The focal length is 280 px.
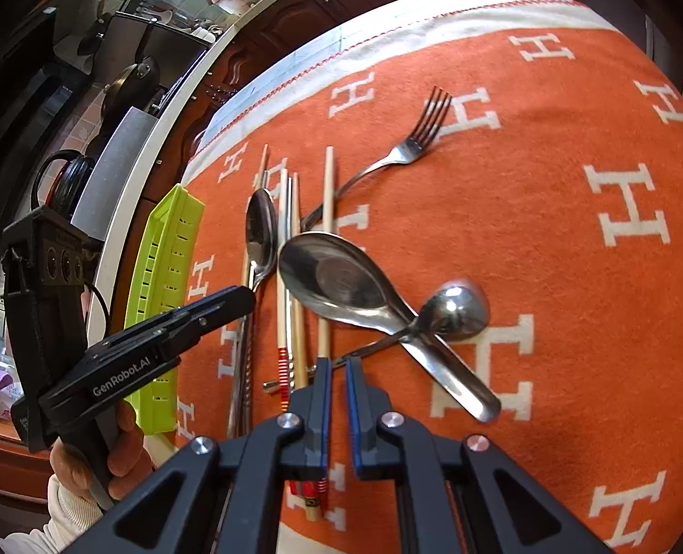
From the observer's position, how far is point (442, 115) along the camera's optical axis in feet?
0.488

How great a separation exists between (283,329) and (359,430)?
9.7 centimetres

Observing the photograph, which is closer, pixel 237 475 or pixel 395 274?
pixel 237 475

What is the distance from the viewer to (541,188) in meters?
0.105

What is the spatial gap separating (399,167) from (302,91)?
196 millimetres

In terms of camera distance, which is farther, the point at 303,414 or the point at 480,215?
the point at 480,215

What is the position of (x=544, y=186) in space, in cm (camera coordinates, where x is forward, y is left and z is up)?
(10.4, -9.9, 4.6)

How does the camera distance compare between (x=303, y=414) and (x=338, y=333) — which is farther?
(x=338, y=333)

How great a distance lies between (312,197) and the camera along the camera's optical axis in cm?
19.4

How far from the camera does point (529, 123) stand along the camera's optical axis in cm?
11.4

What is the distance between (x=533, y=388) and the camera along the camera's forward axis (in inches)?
3.43

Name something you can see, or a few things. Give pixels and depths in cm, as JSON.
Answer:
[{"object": "small ladle-like spoon", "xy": [458, 310], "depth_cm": 11.2}, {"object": "fork", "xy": [408, 149], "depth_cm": 15.5}, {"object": "wide steel spoon", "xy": [335, 280], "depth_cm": 13.4}]

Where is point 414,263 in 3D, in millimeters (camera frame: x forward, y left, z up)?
(136, -37, 7)

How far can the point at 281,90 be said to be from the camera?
0.974ft

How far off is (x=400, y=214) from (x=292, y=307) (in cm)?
8.2

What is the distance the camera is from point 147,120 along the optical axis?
1.553 feet

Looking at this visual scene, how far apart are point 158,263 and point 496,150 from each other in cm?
31.4

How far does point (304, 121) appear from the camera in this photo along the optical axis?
0.236m
